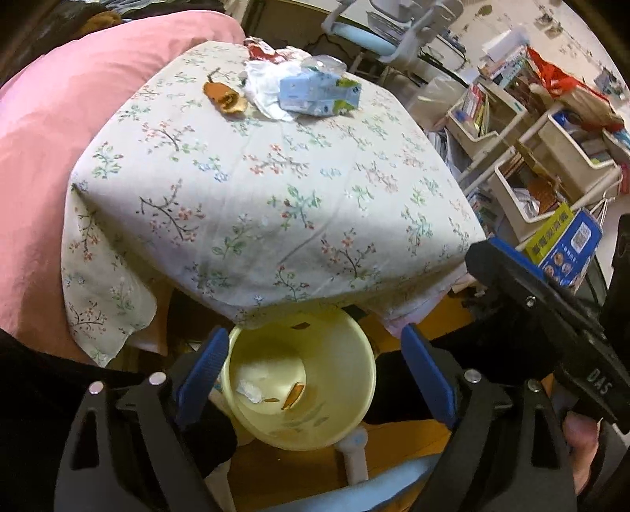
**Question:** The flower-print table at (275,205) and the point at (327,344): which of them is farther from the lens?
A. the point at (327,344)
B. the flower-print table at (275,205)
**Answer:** A.

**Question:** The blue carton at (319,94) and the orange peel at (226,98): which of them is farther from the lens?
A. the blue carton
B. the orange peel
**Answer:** A.

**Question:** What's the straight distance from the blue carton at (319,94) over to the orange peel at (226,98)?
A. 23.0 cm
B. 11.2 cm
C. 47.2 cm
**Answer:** B.

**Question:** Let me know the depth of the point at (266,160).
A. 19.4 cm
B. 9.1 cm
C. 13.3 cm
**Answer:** A.

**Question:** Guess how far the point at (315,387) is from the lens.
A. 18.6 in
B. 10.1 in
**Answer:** A.

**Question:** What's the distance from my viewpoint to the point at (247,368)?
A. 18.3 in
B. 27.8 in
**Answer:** A.

